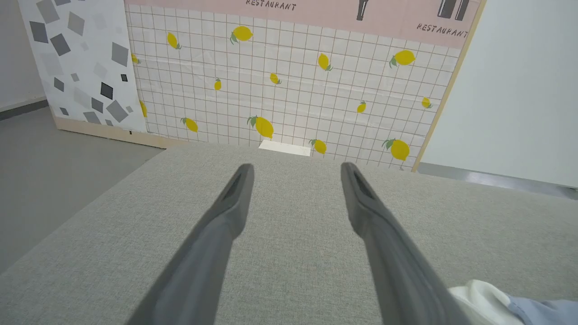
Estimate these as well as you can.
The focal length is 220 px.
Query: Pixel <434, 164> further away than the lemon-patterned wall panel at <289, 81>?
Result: yes
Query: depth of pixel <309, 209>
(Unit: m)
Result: approximately 0.307 m
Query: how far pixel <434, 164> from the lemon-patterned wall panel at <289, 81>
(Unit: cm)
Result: approximately 88.8 cm
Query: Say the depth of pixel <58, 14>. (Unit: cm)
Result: approximately 86.2 cm
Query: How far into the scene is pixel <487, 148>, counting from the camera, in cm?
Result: approximately 106.9 cm
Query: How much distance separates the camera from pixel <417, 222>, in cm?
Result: approximately 30.4 cm
